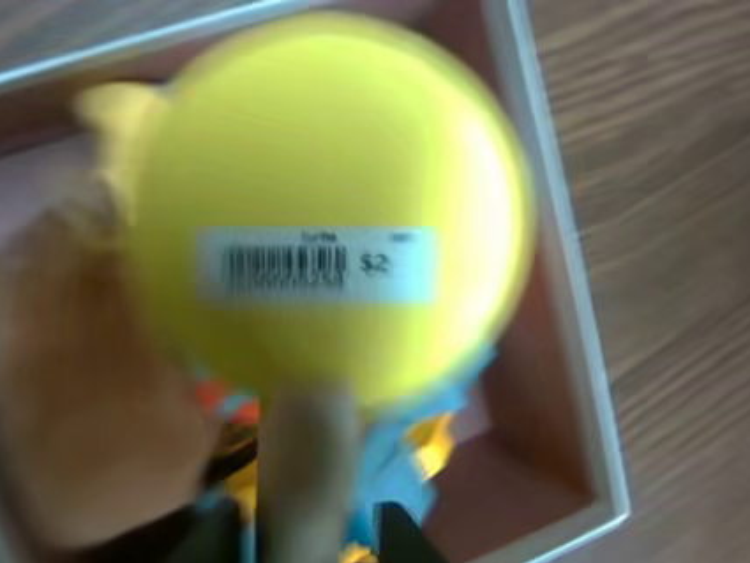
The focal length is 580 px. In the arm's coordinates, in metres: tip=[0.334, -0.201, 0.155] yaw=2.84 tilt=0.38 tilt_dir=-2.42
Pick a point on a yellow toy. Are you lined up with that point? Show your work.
Yellow toy: at (327, 212)
Spot straight below the gripper: (306, 522)
Offset right in the image ~ -0.001 m
Offset up in the image ~ 0.050 m
Image right, in the arm's axes = (cos(yaw), sin(yaw)) = (cos(2.84), sin(2.84)) = (-0.955, 0.297)
Image up, in the arm's axes = (-sin(yaw), cos(yaw)) = (-0.297, -0.955)
Move = offset right * image right + offset up * image up = -0.001 * (-0.955, 0.297) + 0.050 * (-0.297, -0.955) = (-0.014, -0.048) m
New position = tip + move = (0.334, -0.201) + (-0.014, -0.048) = (0.320, -0.249) m
Distance to move = sqrt((-0.014)**2 + (-0.048)**2) = 0.050 m
Lined up (within 0.02 m)? 0.050 >= 0.02, so no
